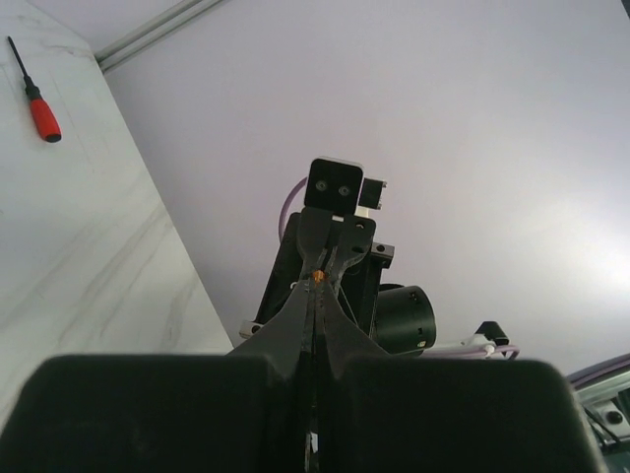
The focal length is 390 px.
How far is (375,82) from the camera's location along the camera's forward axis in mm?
729

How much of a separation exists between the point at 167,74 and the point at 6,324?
57.4 cm

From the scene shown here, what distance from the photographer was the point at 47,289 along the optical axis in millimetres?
393

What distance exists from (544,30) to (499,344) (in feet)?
1.97

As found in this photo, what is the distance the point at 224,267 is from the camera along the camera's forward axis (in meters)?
0.76

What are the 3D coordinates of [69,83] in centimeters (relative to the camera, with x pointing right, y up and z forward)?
(-39.0, 24.6, 60.4)

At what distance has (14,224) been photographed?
391 mm

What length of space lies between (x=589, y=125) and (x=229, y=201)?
2.294 feet

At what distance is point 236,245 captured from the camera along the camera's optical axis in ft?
2.50

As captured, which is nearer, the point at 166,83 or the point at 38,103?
the point at 38,103

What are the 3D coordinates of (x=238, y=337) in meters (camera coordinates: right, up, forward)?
(-0.150, -0.195, 0.758)

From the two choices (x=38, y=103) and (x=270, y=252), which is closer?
(x=38, y=103)

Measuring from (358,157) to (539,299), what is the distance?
0.47 metres

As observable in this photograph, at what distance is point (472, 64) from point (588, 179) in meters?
0.31

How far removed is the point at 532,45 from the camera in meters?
0.70

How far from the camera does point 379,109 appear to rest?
28.93 inches

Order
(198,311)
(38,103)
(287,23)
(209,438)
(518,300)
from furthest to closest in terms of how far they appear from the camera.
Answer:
(518,300) > (287,23) > (198,311) > (38,103) > (209,438)

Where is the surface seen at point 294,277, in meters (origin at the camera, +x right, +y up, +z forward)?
(-0.013, -0.025, 0.247)

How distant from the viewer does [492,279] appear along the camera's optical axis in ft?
2.52

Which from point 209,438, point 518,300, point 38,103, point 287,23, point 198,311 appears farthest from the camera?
point 518,300

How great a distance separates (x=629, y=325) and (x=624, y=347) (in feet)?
0.15

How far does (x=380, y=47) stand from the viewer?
720 mm
